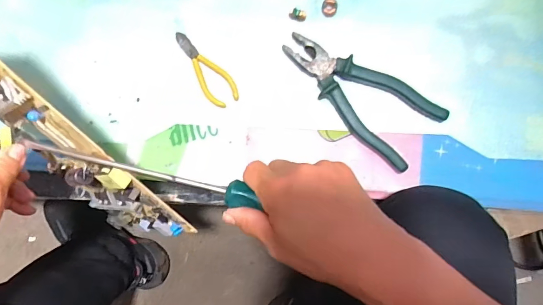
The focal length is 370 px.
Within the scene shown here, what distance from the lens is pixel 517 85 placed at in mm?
415

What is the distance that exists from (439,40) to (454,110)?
0.083m

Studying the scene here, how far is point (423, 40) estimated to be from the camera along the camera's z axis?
41.8 cm

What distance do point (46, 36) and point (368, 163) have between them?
421 millimetres

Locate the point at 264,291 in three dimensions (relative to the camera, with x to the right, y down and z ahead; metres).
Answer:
(-0.014, 0.266, 0.702)

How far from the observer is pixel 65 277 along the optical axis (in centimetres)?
45.6

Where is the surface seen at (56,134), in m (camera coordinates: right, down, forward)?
(-0.190, -0.016, 0.324)

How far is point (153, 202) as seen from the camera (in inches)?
13.92

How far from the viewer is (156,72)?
44.6cm

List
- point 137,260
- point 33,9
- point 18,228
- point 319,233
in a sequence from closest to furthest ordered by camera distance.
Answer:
point 319,233
point 33,9
point 137,260
point 18,228

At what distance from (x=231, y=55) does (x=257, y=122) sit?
0.294 ft

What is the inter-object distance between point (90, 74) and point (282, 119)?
24.0 cm

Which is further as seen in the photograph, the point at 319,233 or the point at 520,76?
the point at 520,76

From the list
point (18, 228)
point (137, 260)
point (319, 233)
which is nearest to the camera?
point (319, 233)

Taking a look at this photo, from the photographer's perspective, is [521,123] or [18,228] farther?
[18,228]

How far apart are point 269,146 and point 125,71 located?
19.9 cm

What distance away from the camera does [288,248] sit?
0.257 m

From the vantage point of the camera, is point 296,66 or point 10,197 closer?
point 10,197

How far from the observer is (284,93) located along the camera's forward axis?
0.442m

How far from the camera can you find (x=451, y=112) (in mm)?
422

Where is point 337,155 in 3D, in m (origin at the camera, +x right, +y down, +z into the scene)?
(0.077, 0.004, 0.427)

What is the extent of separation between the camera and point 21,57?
44.9 cm

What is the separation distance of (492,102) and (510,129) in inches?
1.42
